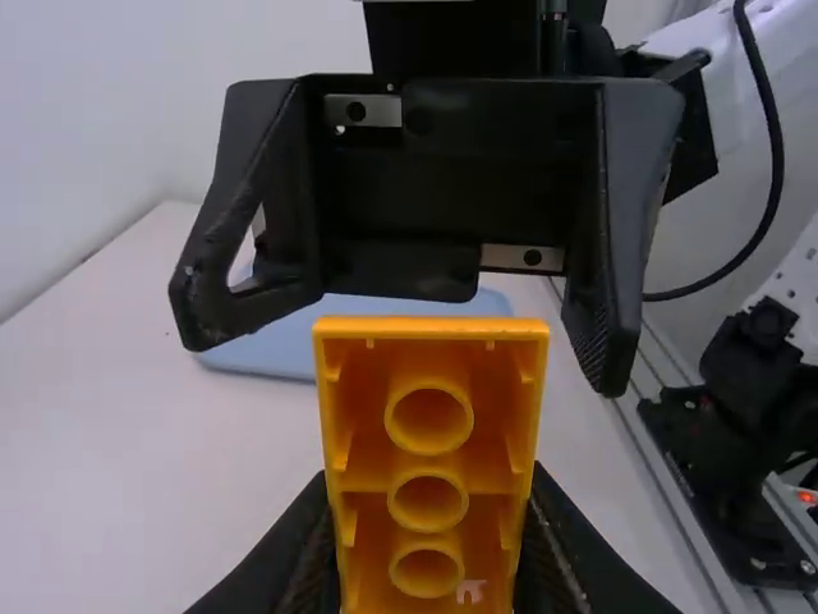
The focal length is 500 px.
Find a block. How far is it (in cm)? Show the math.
Location: (430, 399)
Edge pixels: (326, 465), (532, 465)
Size in the image = 532 - 326 = 206 px
Physical size: about 3.2 cm
Distance from the camera = focal length * physical size / size in the image = 500 * 3.2 / 206 = 7.8 cm
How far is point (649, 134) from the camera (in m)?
0.111
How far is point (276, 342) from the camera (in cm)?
57.5
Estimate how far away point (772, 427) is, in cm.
38.5
